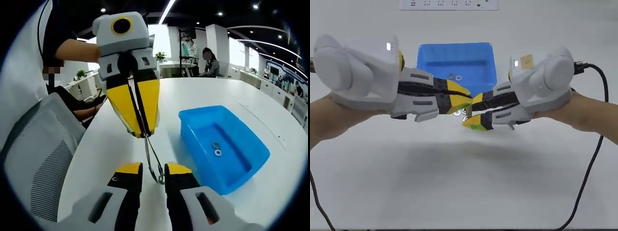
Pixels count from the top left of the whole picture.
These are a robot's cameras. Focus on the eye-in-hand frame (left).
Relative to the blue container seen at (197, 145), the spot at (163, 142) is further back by 2.5 inches.
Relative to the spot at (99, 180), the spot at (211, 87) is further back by 13.8 inches.
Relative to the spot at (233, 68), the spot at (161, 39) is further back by 46.3 inches.
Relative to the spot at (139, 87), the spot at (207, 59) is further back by 59.9 inches.
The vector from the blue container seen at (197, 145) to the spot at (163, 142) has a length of 3.1 inches.
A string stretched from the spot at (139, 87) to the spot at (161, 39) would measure 180.3 inches.
